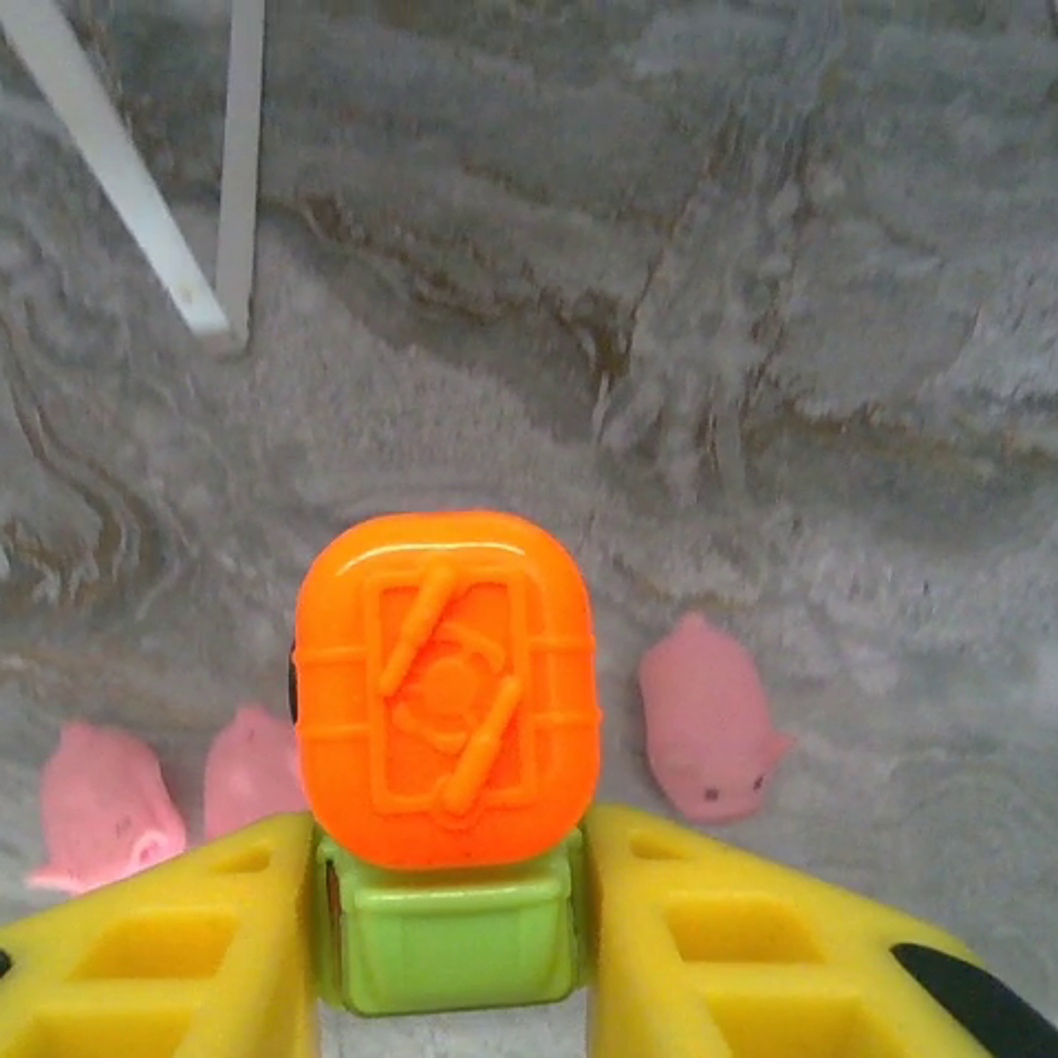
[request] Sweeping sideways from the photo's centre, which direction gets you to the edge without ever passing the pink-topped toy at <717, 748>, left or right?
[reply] Left
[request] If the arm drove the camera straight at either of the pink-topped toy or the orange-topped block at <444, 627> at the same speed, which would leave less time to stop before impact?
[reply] The orange-topped block
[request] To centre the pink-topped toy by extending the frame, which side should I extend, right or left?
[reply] Right
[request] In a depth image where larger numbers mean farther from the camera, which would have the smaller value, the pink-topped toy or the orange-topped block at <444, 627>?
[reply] The orange-topped block
